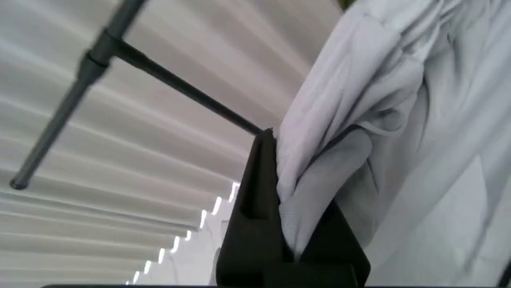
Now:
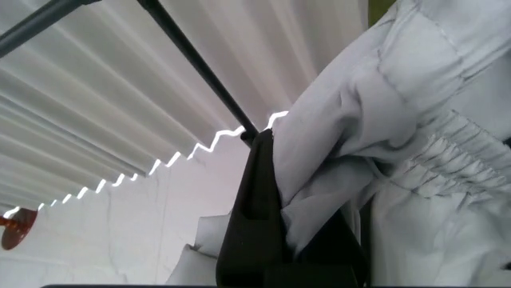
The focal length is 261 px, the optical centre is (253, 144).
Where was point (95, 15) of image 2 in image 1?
[108, 102]
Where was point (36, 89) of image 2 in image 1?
[81, 184]
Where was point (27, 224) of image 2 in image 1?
out of view
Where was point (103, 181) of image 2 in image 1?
[162, 249]
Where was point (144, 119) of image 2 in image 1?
[179, 177]
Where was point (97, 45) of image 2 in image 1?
[117, 127]
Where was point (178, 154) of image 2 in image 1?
[219, 198]
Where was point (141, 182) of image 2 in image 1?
[196, 237]
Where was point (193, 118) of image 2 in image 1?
[221, 159]
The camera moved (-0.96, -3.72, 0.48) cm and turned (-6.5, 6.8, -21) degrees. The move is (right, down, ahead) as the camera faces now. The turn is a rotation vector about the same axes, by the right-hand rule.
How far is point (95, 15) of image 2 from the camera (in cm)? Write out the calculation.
Match in image 1: (108, 102)
Lens distortion: small
Without the rotation = (108, 102) rotated by (6.5, -6.8, 21) degrees = (93, 6)
Shift in y = 6 − 15 = -9 px, too small to triangulate
Estimated depth ≈ 98.0 cm
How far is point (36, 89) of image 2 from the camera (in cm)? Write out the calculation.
Match in image 1: (81, 184)
Lens distortion: small
Without the rotation = (81, 184) rotated by (6.5, -6.8, 21) degrees = (35, 81)
Shift in y = 81 − 89 = -8 px, too small to triangulate
Estimated depth ≈ 120.0 cm
